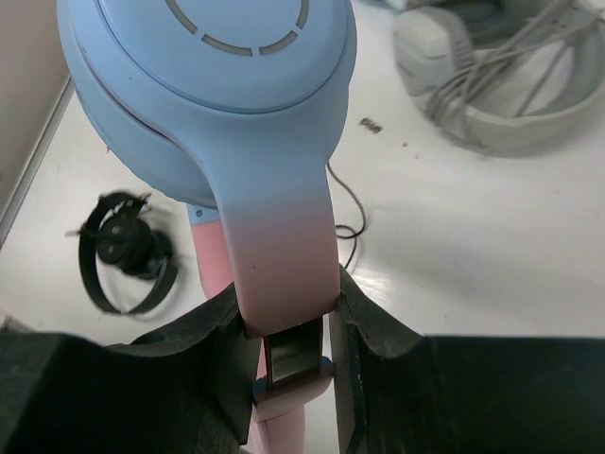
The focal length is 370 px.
(1) How far off is the point at (445, 297) from whoever took this picture?
Solution: Approximately 0.361 meters
(2) What distance is the point at (381, 322) from the camera at?
Solution: Approximately 0.087 meters
(3) What's the camera depth reading for the point at (240, 145)?
Solution: Approximately 0.095 meters
(4) Camera-to-point at (121, 16) range?
Solution: Approximately 0.085 meters
(5) Now find how far the point at (445, 297) is from the point at (109, 39).
Solution: Approximately 0.348 meters
(6) Let me know whether the point at (132, 286) is farther from the camera than 0.7 meters. (Y/N)
Solution: N
